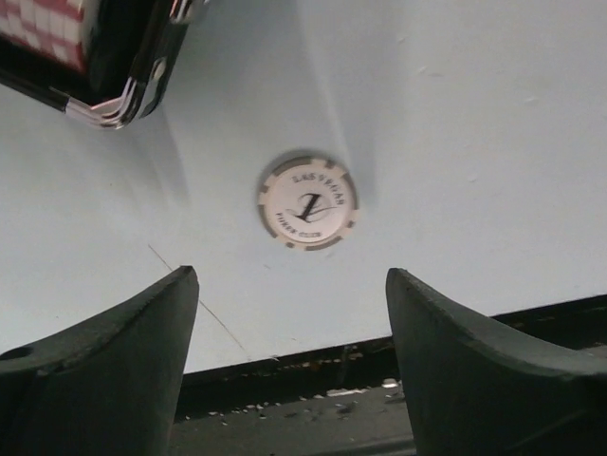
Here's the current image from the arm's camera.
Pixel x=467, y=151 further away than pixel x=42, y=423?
Yes
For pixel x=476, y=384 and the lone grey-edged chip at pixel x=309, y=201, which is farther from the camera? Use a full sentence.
Between pixel x=476, y=384 and the lone grey-edged chip at pixel x=309, y=201, the object deeper in the scene is the lone grey-edged chip at pixel x=309, y=201.
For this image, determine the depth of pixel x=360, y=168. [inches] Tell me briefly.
Pixel x=360, y=168 is at a depth of 6.3 in.
